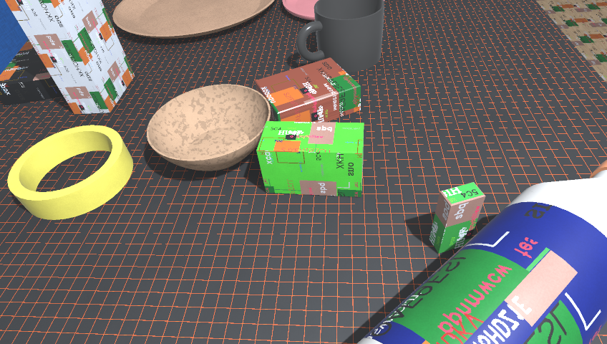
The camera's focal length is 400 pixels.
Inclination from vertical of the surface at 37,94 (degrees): 0
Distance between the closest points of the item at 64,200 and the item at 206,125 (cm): 2.8
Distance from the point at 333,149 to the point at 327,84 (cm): 11.4
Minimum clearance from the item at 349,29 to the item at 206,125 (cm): 8.7
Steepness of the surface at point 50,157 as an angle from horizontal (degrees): 90
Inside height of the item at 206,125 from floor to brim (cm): 3.3
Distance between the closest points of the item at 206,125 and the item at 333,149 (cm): 0.5
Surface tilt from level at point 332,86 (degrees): 0
